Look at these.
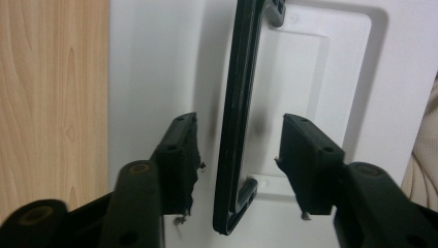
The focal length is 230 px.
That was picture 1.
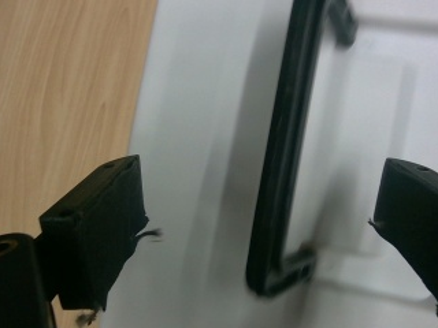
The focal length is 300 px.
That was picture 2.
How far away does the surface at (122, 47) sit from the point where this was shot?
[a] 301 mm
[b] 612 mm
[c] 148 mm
a

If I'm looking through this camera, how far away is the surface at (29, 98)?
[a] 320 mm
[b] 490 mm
a

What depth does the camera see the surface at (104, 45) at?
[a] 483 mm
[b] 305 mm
b

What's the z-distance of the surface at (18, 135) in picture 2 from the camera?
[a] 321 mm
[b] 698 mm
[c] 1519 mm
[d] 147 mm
a

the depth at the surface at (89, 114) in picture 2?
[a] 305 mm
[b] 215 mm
a

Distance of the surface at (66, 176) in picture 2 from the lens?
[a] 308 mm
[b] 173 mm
a

